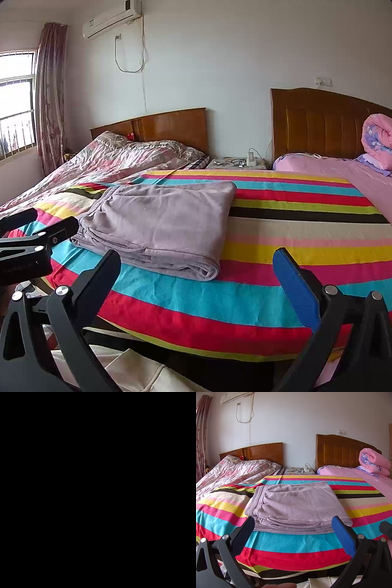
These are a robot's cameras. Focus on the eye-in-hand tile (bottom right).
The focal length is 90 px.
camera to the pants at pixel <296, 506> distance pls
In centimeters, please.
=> 27.8
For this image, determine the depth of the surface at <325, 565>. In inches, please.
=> 6.0
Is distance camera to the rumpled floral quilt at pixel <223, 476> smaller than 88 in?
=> Yes
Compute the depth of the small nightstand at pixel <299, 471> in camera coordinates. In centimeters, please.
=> 153.3
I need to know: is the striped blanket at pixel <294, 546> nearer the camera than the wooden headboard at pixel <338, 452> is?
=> Yes
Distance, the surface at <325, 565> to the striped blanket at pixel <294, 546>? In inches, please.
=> 3.7
